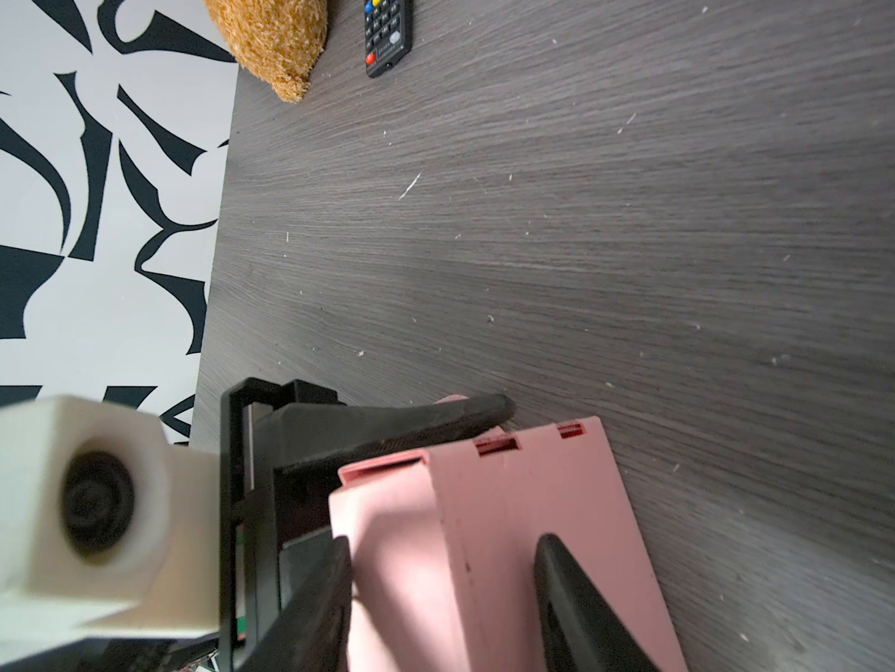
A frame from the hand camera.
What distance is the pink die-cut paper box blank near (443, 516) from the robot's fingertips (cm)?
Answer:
2.0 cm
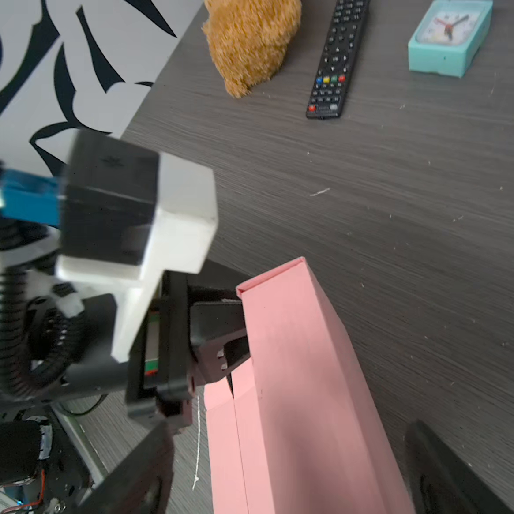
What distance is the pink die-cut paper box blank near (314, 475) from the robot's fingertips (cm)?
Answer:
2.7 cm
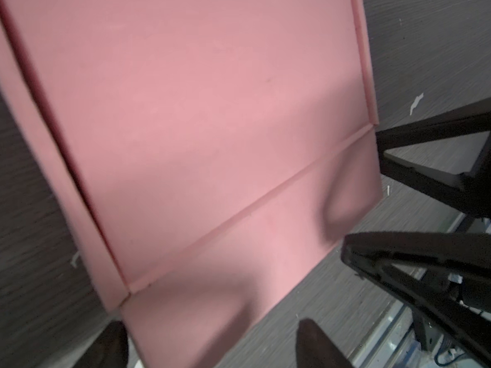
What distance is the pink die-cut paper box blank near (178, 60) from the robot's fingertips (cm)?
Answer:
8.5 cm
